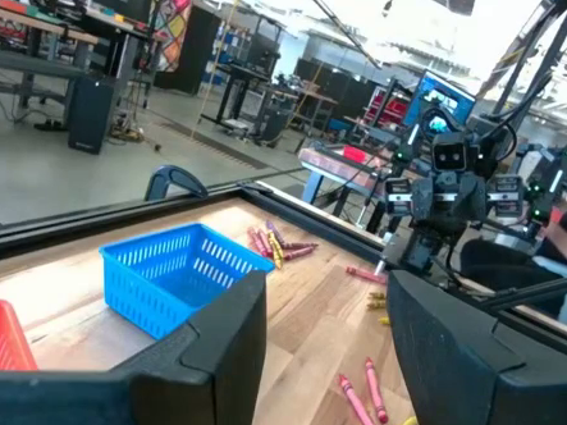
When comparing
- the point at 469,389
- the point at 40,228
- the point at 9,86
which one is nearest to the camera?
the point at 469,389

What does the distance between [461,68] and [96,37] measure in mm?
3577

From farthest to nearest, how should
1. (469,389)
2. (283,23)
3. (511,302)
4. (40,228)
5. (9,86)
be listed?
(283,23), (9,86), (511,302), (40,228), (469,389)

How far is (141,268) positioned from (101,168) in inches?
121.18

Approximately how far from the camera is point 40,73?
3.222 m

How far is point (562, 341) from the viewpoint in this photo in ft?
2.198

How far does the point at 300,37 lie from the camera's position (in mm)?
4876

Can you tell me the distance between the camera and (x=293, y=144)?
5432 mm

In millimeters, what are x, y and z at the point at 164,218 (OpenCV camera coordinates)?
(-175, 9, 617)

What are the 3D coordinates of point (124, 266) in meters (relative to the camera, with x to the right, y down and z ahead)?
(-0.137, 0.047, 0.361)

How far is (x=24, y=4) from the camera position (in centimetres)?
316.9

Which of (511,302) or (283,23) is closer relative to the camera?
(511,302)

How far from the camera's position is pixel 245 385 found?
7.6cm

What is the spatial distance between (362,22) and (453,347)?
16.374ft

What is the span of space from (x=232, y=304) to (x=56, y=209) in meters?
2.610

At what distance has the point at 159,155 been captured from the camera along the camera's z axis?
406.4 centimetres

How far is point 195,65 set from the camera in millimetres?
5383

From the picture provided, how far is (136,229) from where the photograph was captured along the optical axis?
21.60 inches

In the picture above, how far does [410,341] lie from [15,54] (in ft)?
12.615

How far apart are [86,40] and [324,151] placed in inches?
105.53

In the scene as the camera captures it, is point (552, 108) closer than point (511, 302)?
No

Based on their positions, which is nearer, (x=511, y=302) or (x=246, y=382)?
(x=246, y=382)

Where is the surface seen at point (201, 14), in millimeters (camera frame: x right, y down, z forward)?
(-1023, -2475, 5245)
